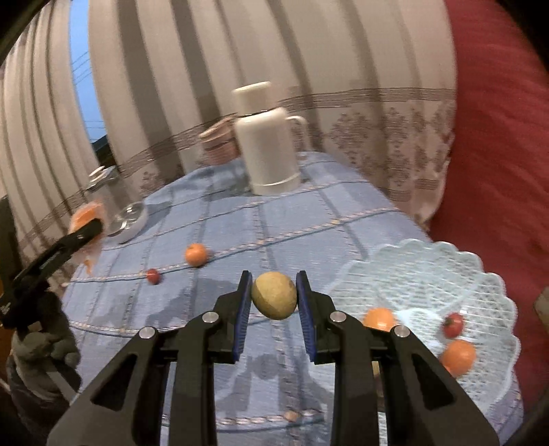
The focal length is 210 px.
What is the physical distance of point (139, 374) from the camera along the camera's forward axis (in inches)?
1.68

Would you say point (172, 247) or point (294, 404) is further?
point (172, 247)

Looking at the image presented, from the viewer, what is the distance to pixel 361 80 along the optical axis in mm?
547

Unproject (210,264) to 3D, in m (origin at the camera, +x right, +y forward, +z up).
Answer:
(-0.101, 0.337, -0.065)

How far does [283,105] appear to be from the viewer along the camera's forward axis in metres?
0.593

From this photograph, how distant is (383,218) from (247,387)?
31.5cm

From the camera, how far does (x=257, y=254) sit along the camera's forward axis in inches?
12.97

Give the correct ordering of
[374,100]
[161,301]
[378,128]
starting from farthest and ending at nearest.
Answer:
[378,128], [374,100], [161,301]

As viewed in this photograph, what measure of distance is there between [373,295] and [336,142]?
21.85 inches

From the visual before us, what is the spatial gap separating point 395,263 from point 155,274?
0.366m

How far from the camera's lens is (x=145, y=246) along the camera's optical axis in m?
0.429

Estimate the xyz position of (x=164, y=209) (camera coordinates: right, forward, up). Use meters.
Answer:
(-0.310, 0.557, 0.044)

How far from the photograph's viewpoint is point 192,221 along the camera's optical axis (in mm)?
461

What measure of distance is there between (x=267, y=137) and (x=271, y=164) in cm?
6.1

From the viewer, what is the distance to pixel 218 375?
0.185m

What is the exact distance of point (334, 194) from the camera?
41.0 cm

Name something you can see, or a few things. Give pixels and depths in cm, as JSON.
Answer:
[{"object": "yellow-green round fruit", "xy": [273, 295], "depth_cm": 10.4}, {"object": "small red fruit", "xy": [153, 276], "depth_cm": 32.1}, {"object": "pale lacy fruit plate", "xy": [446, 274], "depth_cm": 17.6}]

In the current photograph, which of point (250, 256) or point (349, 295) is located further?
point (250, 256)
